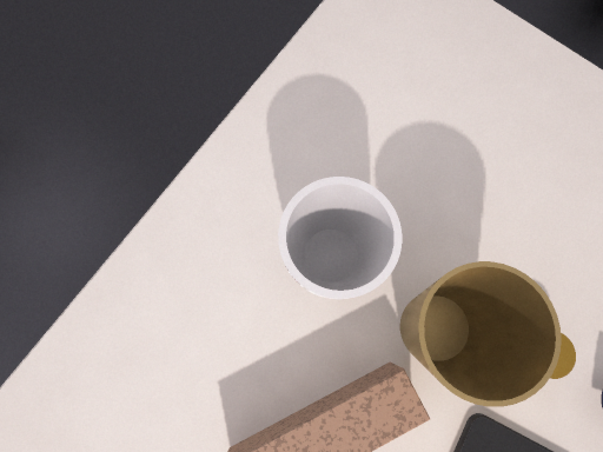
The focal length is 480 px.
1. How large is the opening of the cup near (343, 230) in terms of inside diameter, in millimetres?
64 mm
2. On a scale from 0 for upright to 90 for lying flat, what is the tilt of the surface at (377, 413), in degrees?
90 deg
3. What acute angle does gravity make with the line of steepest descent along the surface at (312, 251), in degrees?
89 deg
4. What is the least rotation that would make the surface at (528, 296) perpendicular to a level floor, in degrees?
6 deg
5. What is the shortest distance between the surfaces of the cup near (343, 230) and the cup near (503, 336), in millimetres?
23 mm
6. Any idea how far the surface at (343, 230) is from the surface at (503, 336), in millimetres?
135 mm
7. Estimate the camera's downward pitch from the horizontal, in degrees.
79 deg
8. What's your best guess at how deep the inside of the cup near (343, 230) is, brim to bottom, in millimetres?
90 mm
